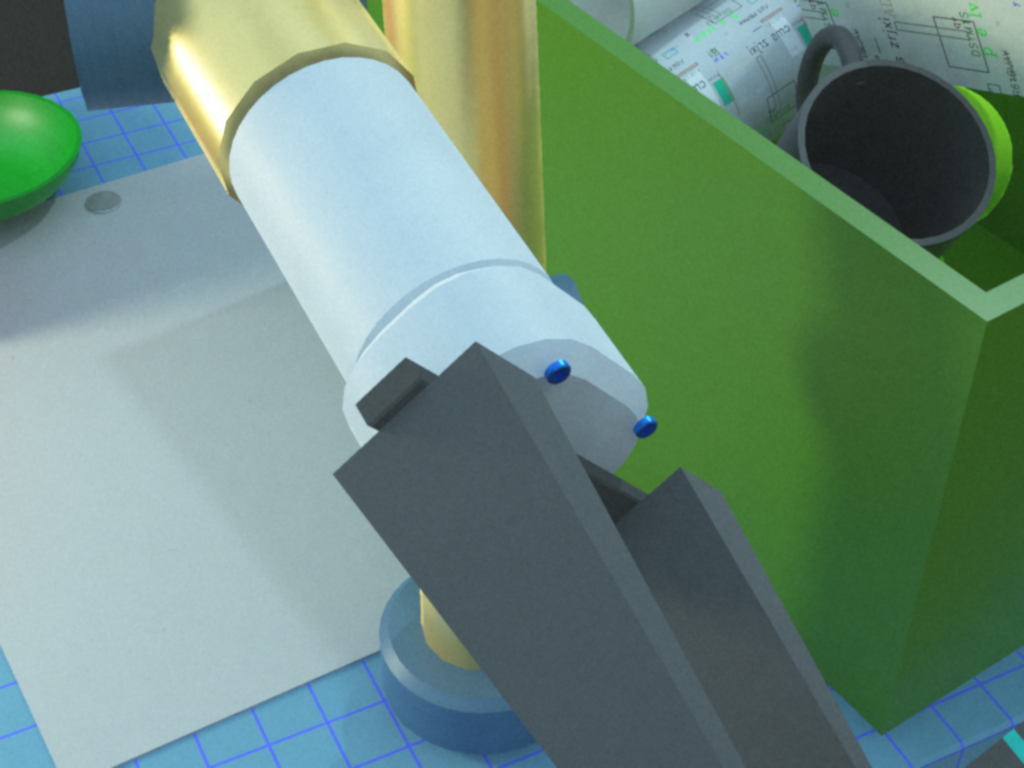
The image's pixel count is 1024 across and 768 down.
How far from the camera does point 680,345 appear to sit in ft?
2.318

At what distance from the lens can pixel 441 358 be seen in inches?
12.04

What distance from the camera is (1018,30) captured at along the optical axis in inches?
27.26

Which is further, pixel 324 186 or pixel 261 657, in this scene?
pixel 261 657

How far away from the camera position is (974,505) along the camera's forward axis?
618 mm

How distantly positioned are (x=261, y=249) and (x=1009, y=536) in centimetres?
45.2

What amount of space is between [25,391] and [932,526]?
1.510ft

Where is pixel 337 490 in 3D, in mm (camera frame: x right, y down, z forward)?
(-82, 50, 793)

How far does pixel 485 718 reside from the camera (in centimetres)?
66.2

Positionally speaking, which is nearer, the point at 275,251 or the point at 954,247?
the point at 275,251

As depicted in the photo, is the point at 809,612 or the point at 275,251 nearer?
the point at 275,251

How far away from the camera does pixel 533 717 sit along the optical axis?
0.845 ft

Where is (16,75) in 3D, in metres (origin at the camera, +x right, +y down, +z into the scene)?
(-0.367, -0.229, 1.254)

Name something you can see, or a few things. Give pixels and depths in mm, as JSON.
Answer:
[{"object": "coin", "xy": [103, 202], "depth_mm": 959}]

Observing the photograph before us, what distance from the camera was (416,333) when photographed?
311 millimetres

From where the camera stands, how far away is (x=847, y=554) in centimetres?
66.2

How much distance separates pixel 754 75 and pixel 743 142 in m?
0.180

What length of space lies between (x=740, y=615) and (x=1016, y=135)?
2.120 ft
